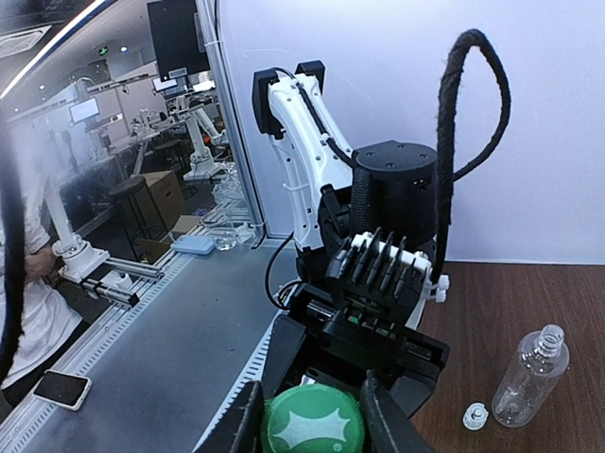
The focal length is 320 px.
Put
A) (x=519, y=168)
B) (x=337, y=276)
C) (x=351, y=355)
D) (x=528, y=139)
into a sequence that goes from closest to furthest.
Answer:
(x=337, y=276), (x=351, y=355), (x=528, y=139), (x=519, y=168)

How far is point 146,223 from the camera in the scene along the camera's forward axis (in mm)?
2430

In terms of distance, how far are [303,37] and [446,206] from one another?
0.583 metres

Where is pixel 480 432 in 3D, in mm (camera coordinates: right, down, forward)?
(235, 282, 327)

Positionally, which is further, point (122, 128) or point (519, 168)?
point (122, 128)

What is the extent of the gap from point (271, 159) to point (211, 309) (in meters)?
0.372

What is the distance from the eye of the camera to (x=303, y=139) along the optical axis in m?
0.328

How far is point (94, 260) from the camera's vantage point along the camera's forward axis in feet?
2.785

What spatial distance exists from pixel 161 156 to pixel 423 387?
3926 millimetres

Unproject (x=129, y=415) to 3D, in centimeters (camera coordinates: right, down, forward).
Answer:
(-31.1, 33.4, 43.1)

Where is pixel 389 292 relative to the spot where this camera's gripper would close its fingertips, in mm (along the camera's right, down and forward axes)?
(26, -32, 12)

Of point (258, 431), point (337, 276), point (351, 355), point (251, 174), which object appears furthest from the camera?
point (251, 174)

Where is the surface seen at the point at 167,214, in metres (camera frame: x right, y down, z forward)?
(-1.235, -0.088, 2.668)

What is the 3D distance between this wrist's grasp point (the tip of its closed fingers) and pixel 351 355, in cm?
7.8

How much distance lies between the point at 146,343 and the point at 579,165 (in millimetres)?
980

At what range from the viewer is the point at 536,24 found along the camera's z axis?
39.4 cm

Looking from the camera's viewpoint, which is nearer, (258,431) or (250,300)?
(258,431)

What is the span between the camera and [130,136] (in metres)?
3.121

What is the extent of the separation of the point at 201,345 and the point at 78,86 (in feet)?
11.182

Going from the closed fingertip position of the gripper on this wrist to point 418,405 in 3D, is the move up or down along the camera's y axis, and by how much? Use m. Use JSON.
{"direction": "down", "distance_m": 0.037}

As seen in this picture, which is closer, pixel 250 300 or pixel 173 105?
pixel 250 300

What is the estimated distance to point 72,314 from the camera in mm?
765

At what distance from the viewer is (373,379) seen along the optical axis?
88 mm

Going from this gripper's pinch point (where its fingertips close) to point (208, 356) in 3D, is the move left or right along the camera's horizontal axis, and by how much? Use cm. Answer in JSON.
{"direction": "left", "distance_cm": 18.4}

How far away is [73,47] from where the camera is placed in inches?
108.36

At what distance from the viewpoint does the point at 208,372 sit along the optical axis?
508mm

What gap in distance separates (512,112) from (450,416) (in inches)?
21.04
